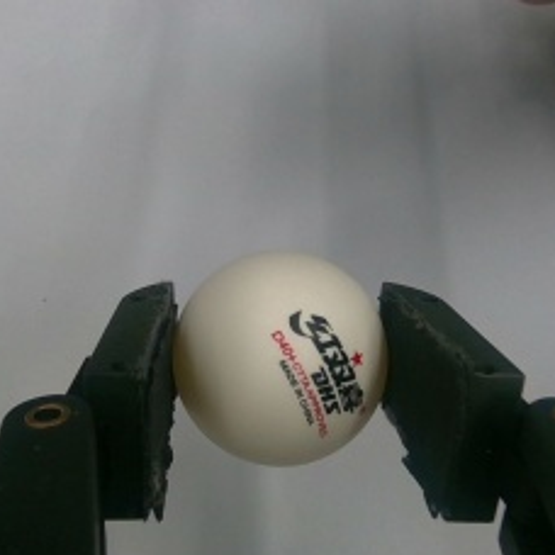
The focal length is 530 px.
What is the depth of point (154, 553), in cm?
15.4
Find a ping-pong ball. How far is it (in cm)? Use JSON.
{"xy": [278, 337], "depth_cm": 7.3}
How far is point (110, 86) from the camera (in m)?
0.226
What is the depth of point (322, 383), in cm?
7.3
